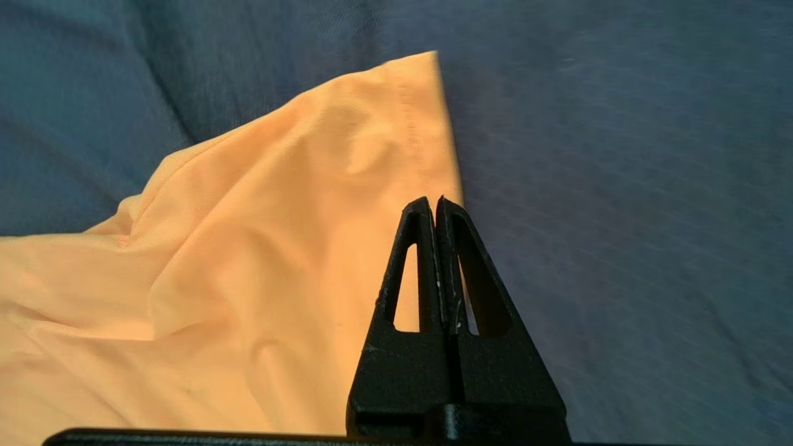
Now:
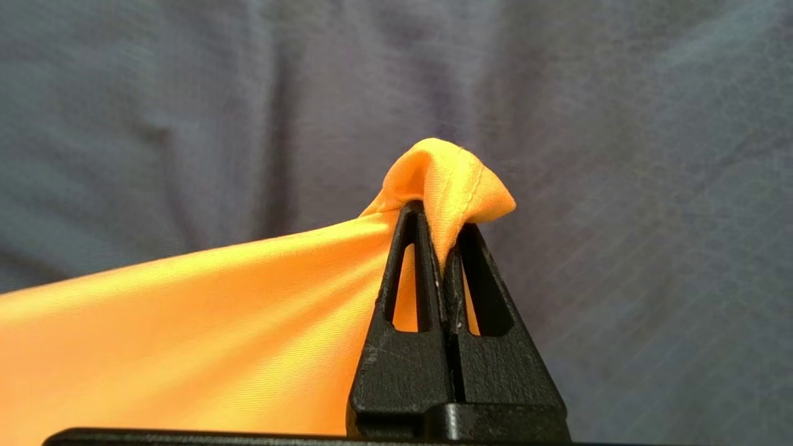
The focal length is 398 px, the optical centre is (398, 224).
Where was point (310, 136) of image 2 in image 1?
out of view
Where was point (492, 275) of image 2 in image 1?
on the gripper
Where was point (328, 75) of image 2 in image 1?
out of view
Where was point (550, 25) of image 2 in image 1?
out of view
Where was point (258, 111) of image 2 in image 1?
out of view
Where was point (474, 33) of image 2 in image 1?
out of view
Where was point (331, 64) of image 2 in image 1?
out of view
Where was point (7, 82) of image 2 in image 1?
out of view
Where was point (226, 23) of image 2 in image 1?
out of view
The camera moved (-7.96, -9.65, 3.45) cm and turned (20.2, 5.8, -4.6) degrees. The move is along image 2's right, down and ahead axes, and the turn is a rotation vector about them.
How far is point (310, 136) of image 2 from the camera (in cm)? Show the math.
In image 1: out of view, so can't triangulate
Depth: about 20.2 cm
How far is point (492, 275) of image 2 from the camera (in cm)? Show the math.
In image 1: it moves with the camera, so can't triangulate
Depth: about 9.6 cm
